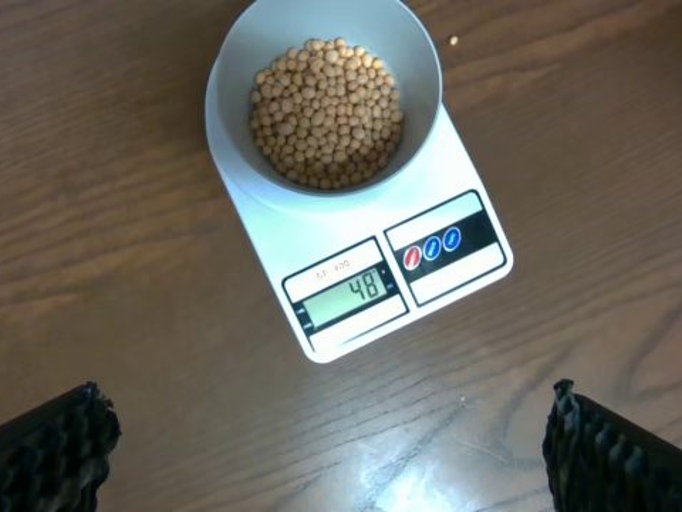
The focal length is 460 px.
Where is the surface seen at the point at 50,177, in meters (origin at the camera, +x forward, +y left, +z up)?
(0.315, 0.202, 0.055)

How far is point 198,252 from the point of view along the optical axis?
31.5cm

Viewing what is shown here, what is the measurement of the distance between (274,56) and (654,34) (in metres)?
0.280

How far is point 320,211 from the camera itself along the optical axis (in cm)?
26.9

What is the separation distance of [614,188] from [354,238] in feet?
0.631

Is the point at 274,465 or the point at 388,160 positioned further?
the point at 274,465

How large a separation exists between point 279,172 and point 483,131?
6.03 inches

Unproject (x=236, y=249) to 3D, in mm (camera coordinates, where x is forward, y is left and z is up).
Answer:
(316, 72, 4)

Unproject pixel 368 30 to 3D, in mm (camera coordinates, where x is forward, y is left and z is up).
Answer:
(271, -16, 133)

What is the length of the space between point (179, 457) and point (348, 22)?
297mm

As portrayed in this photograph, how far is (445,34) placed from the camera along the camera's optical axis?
1.089 ft

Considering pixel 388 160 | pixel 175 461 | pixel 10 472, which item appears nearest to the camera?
pixel 10 472

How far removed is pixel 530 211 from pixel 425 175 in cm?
8.5

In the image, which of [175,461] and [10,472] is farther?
[175,461]

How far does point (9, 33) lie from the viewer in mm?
321

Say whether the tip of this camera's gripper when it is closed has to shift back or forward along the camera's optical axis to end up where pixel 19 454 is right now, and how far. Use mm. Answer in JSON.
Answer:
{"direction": "back", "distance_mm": 25}

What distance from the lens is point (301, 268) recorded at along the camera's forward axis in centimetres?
29.4

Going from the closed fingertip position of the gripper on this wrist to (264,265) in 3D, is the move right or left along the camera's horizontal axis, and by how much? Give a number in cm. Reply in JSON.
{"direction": "left", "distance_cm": 4.6}

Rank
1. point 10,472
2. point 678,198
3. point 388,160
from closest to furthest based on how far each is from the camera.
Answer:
1. point 10,472
2. point 388,160
3. point 678,198

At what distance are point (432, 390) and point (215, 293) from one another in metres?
0.162

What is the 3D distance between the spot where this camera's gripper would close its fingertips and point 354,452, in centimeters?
23.7

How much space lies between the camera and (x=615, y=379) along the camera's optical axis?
1.049ft

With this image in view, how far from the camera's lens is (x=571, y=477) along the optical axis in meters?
0.092

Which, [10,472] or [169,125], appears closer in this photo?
[10,472]

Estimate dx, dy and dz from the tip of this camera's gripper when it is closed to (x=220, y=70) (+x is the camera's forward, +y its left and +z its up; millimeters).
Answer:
(144, 60, 130)

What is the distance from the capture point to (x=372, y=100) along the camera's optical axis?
278mm

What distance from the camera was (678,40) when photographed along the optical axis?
1.110 feet
